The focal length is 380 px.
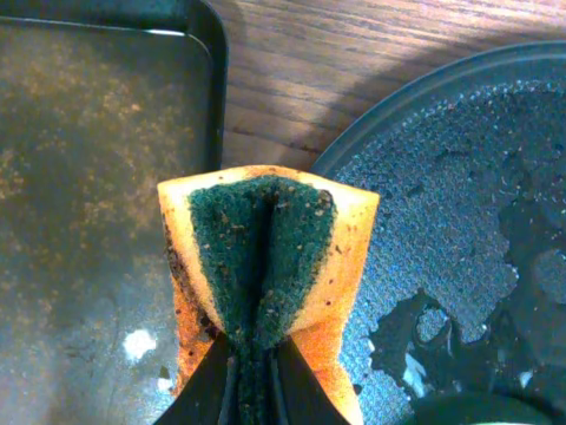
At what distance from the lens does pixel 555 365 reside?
0.251 m

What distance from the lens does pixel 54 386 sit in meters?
0.201

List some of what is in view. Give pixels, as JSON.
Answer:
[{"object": "folded sponge", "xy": [268, 255]}]

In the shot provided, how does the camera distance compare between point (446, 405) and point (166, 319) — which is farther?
point (446, 405)

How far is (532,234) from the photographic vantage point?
0.241m

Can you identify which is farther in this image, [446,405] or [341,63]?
[446,405]

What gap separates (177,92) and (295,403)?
0.178 m

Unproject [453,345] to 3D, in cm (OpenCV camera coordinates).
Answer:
(10.2, 8.0, 23.9)

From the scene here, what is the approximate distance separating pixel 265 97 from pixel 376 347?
0.519ft

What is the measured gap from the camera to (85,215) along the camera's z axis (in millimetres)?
197

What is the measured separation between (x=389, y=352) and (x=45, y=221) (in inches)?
8.22

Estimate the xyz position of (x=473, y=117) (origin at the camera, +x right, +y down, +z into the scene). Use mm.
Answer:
(108, -54, 227)

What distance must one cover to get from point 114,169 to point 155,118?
3.4 centimetres

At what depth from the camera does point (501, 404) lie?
0.243m

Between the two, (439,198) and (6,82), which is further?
(439,198)

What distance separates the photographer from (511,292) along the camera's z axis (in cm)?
24.2

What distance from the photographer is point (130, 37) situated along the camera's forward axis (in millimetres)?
194

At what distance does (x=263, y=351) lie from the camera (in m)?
0.080
